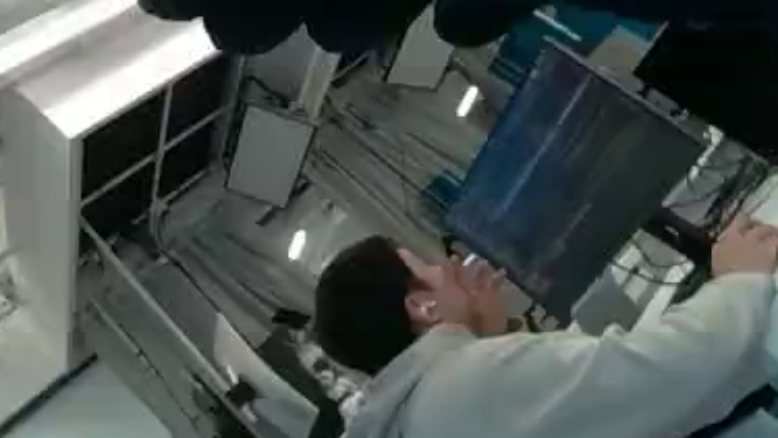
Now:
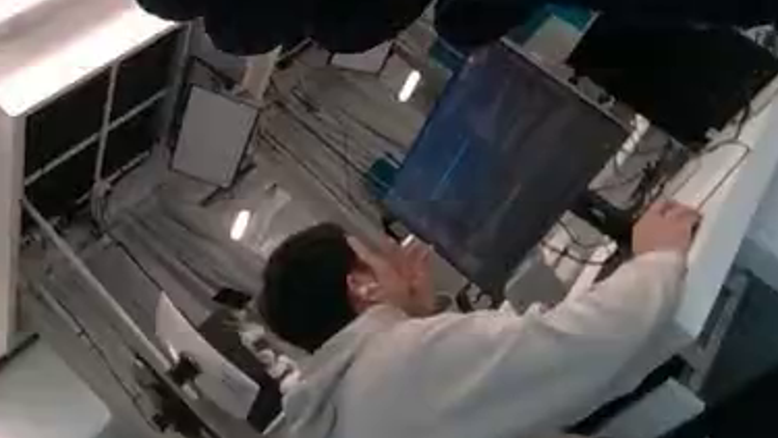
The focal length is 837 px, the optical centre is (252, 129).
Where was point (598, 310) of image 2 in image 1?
[679, 334]
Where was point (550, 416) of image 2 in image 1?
out of view
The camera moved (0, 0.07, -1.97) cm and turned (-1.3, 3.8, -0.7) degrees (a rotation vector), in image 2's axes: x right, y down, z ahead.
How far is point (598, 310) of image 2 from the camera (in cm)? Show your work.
Same point in image 1: (679, 334)
Lens distortion: small
Corrected for the turn = (679, 334) rotated by (1.3, -3.8, 0.7) degrees = (607, 313)
Disparity in x = 607 - 598 = 9 px, too small to triangulate
Estimated depth ≈ 98.0 cm
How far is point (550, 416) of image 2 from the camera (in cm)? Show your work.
Same point in image 1: out of view, so can't triangulate
Estimated depth ≈ 97.2 cm
